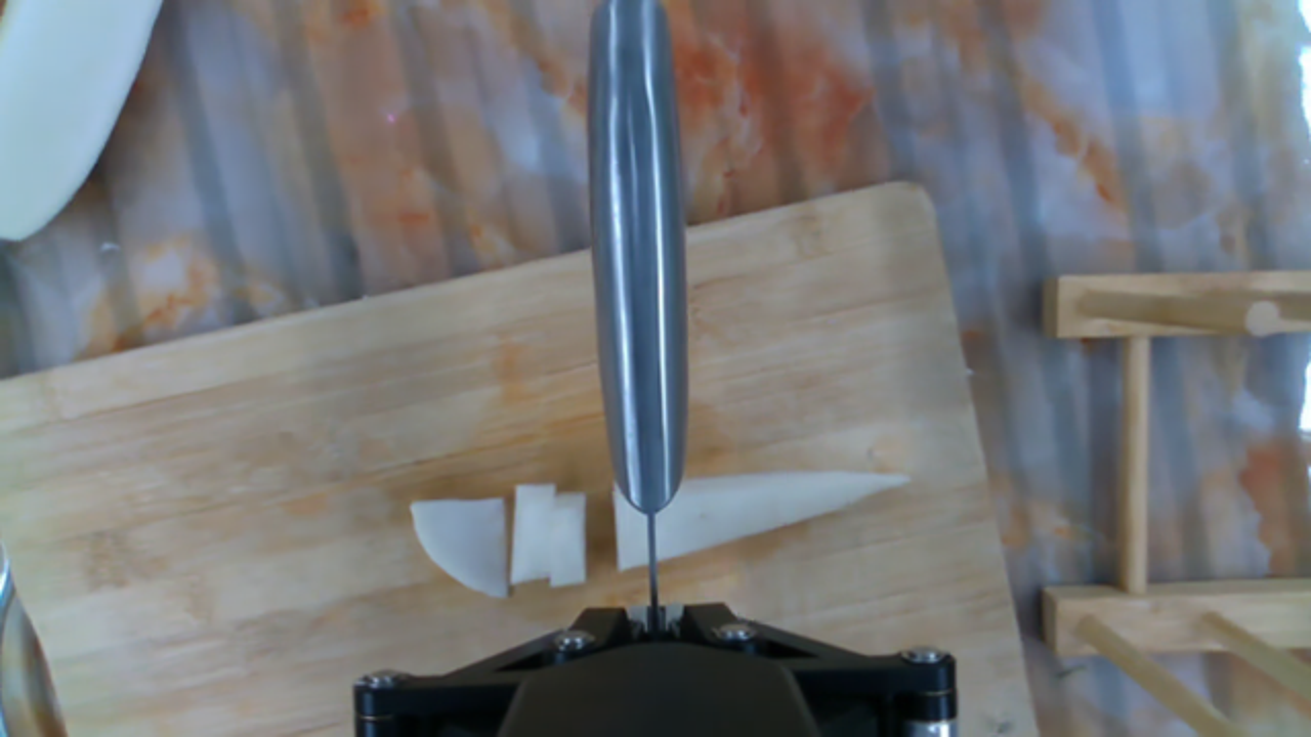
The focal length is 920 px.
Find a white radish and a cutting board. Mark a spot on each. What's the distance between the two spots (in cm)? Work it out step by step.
White radish: pixel (457, 525), depth ≈ 31.6 cm
Cutting board: pixel (226, 457), depth ≈ 32.0 cm
Offset in the image plane ≈ 8.4 cm
Depth offset = 32.0 − 31.6 = 0.4 cm
Distance = √(offset in the image plane² + depth offset²) = √(8.4² + 0.4²) = 8.4 cm
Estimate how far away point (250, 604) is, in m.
0.32
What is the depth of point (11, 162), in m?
0.30
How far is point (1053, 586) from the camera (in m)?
0.34
